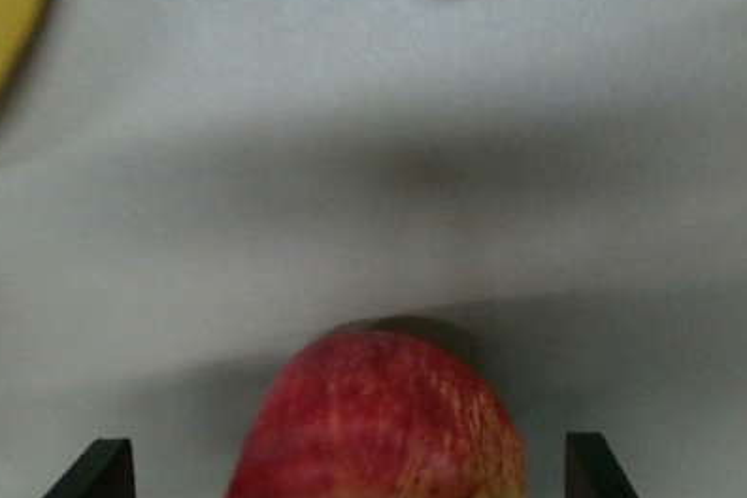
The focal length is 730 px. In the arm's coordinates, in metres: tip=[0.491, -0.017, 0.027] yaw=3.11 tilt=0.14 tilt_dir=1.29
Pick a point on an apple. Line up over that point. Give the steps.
Apple: pixel (366, 489)
Where the gripper would land: (354, 452)
Error right in the picture ≈ 0.005 m
Error up in the picture ≈ 0.007 m (measured parallel to the ground, though from here the point appears below the landing spot)
Picture right, in the arm's axes = (cos(yaw), sin(yaw)) = (cos(3.11), sin(3.11)) = (-1.000, 0.032)
Picture up, in the arm's axes = (-sin(yaw), cos(yaw)) = (-0.032, -1.000)
Move = error right * picture right + error up * picture up = 0.005 * (-1.000, 0.032) + 0.007 * (-0.032, -1.000) = (-0.005, -0.007) m
Goal = tip + move = (0.491, -0.017) + (-0.005, -0.007) = (0.486, -0.024) m
Length of the move = sqrt((-0.005)^2 + (-0.007)^2) = 0.009 m
Already lined up (within 0.02 m)? 0.009 < 0.02, so yes
